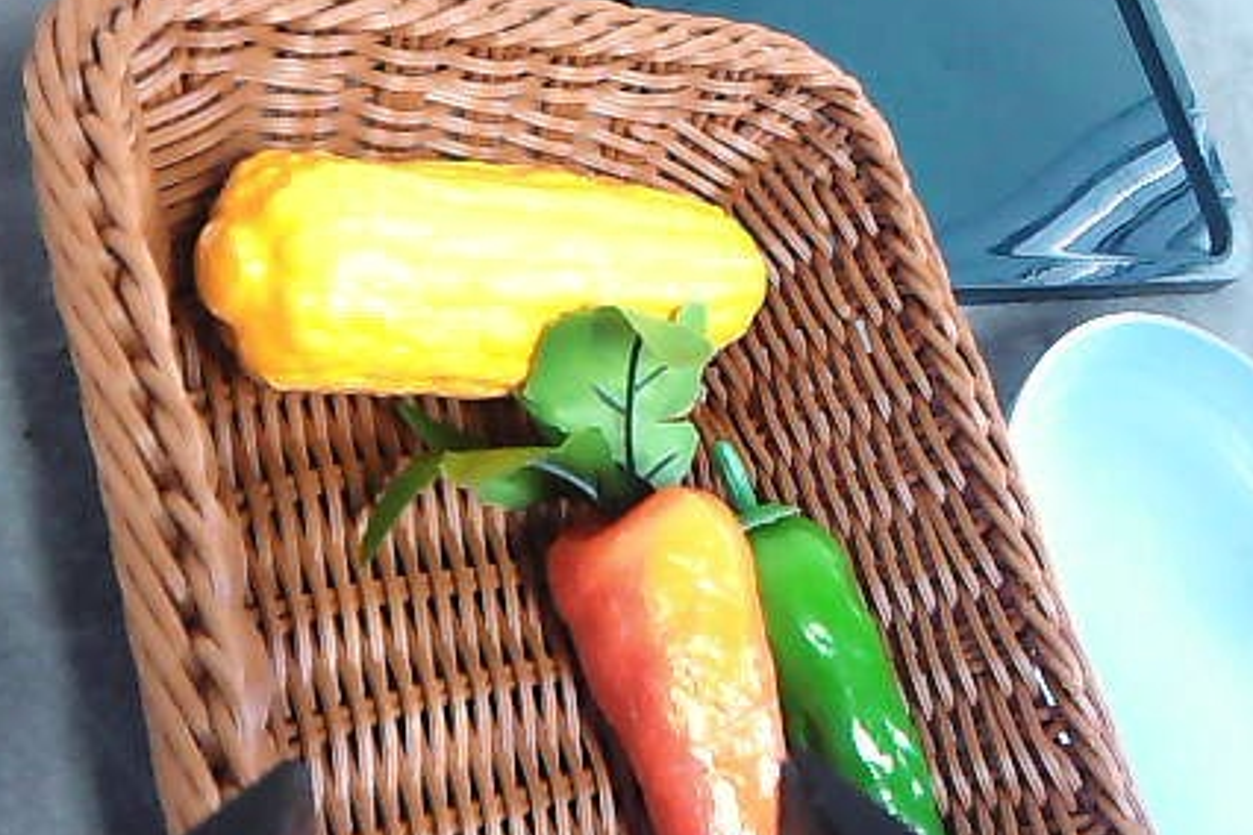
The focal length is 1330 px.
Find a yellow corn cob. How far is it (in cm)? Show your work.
Pixel: (360, 277)
Endpoints: (477, 396), (486, 164)
Size in pixels = sqrt((486 - 477)^2 + (396 - 164)^2) = 232 px
Actual size: about 4.4 cm
Depth = focal length * actual size / size in pixels = 1330 * 4.4 / 232 = 25.2 cm
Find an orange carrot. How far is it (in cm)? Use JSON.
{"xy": [654, 586], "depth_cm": 25.2}
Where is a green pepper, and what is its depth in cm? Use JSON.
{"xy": [842, 704], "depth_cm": 27.3}
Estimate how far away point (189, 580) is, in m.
0.19
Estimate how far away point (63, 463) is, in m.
0.25
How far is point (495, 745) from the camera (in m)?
0.27
